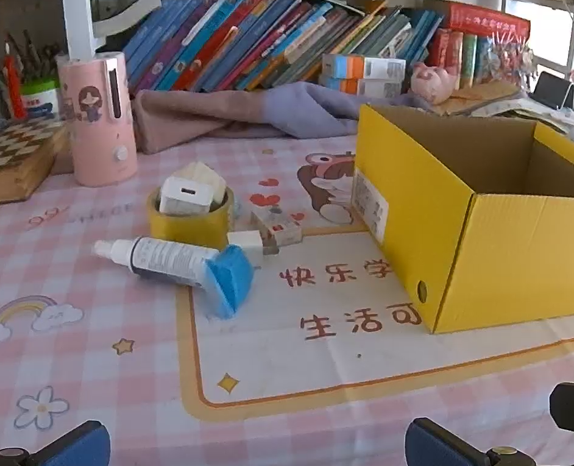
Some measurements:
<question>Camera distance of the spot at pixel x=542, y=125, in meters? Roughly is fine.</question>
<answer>0.48 m</answer>
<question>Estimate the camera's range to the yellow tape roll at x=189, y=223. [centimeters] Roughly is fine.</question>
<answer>39 cm</answer>
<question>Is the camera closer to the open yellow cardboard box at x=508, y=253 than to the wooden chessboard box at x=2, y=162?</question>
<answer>yes</answer>
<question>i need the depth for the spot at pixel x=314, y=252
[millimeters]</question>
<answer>422 mm</answer>
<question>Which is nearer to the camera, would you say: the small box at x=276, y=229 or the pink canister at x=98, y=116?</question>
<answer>the small box</answer>
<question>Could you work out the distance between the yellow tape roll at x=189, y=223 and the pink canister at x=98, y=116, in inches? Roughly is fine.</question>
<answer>9 in</answer>
